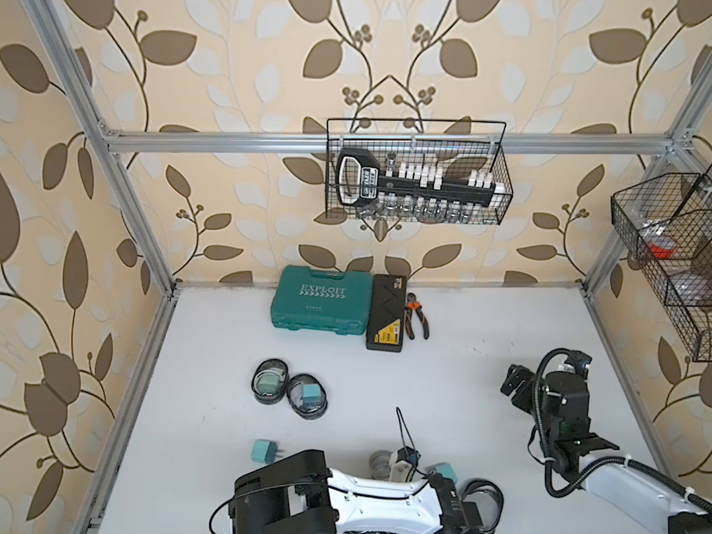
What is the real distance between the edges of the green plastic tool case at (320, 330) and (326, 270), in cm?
19.6
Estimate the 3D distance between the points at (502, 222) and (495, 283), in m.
0.390
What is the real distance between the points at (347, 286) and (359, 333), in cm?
14.7
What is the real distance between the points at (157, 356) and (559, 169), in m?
1.035
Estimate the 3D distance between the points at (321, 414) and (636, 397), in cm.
75.1
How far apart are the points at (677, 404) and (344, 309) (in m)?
0.762
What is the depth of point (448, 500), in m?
0.597
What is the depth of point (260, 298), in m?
1.210
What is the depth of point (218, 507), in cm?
45.6
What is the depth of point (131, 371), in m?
1.107
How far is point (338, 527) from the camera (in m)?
0.469
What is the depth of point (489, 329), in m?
1.130
